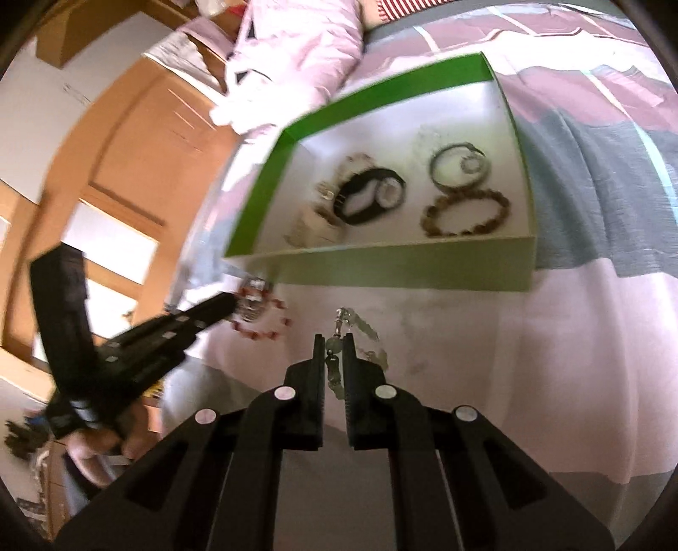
1. For this image, determine the depth of the surface at <193, 185>. [cm]
56.2cm
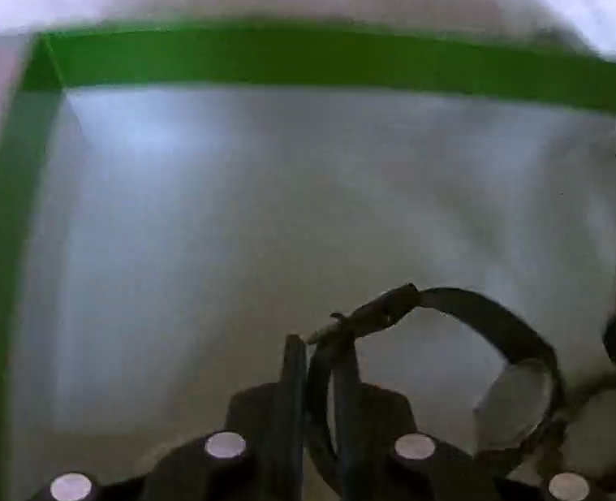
2. For this image, determine the depth of the surface at <135, 209>. [cm]
19.8cm
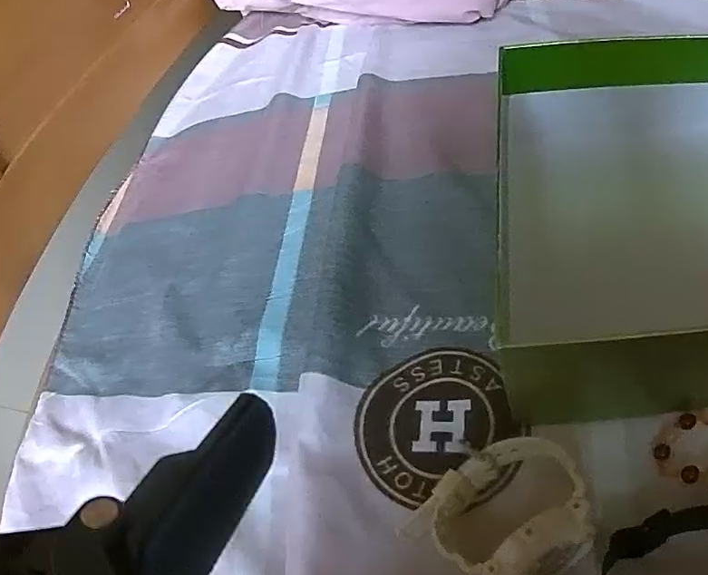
3. For this image, determine the depth of the surface at <556, 377>. [cm]
20.6cm
